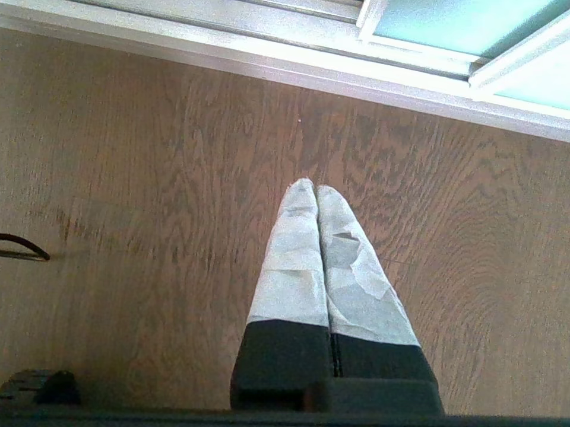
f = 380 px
Please tell me the depth of the spot at pixel (35, 159) as seen from the camera.
=> Approx. 54.0 cm
At what distance from the camera does the brown wooden floor at (133, 178) appear?
=> Approx. 54.3 cm
Let me know the depth of the silver floor track at (253, 53).
=> Approx. 45.7 cm
The spot at pixel (247, 161) is how far from the camera?
=> Approx. 54.2 cm
How far is the spot at pixel (64, 95) away from the spot at pixel (247, 161)?
=> Approx. 27.7 cm
What's the distance between the brown wooden floor at (133, 178) and the silver floor track at (253, 53)?
=> Approx. 24.4 cm
